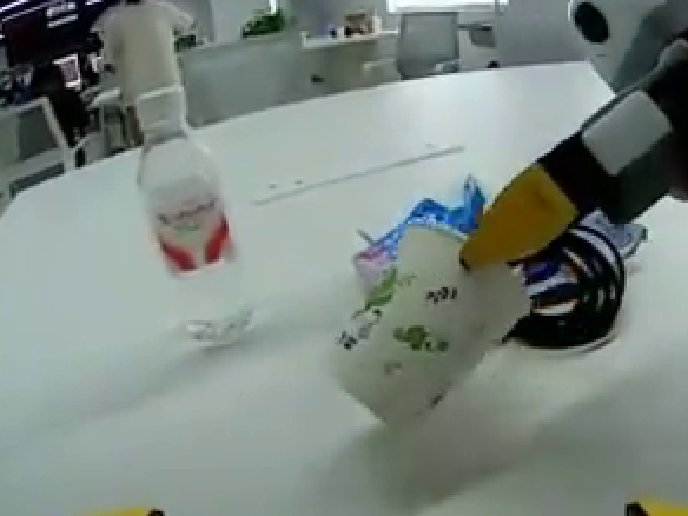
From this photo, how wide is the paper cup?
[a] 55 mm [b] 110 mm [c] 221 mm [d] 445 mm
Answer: [a]
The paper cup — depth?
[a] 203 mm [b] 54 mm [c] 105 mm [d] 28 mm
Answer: [a]
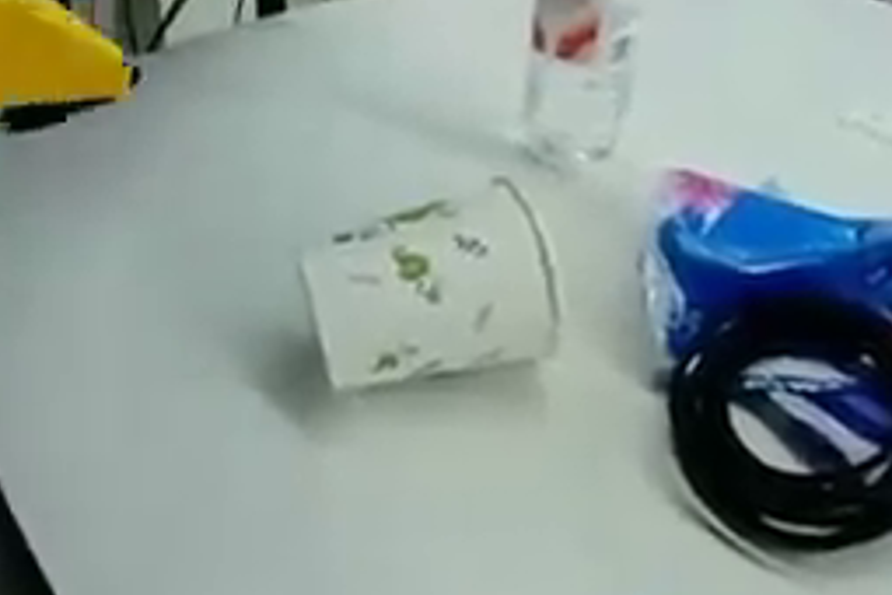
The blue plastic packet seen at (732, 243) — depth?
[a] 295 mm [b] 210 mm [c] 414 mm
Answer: [a]
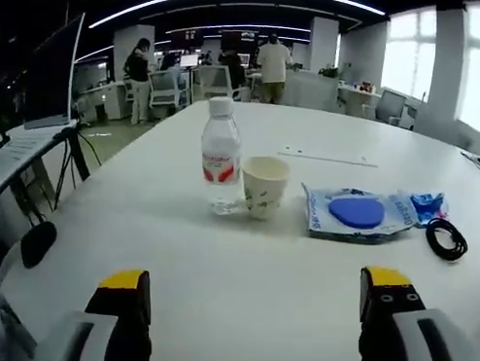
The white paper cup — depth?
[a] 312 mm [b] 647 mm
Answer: [a]
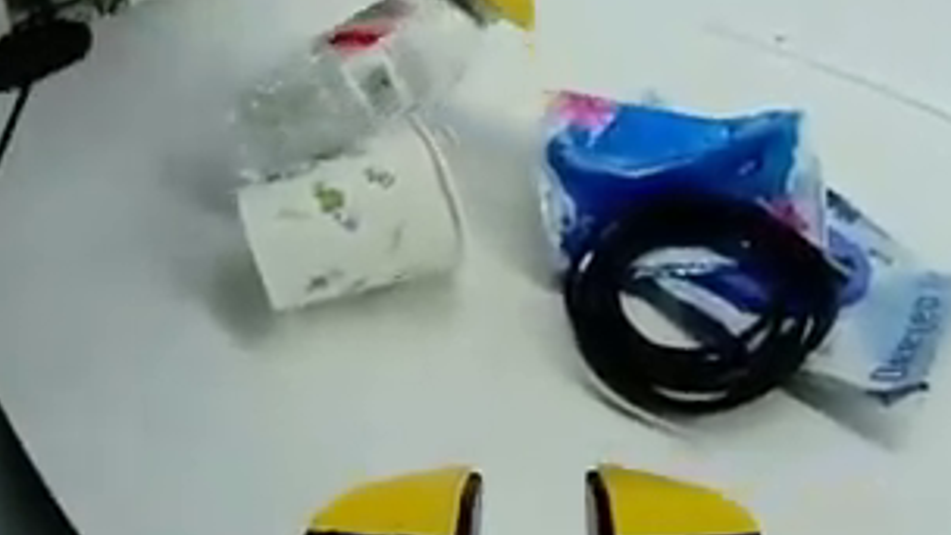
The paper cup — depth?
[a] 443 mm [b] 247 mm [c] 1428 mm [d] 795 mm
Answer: [b]
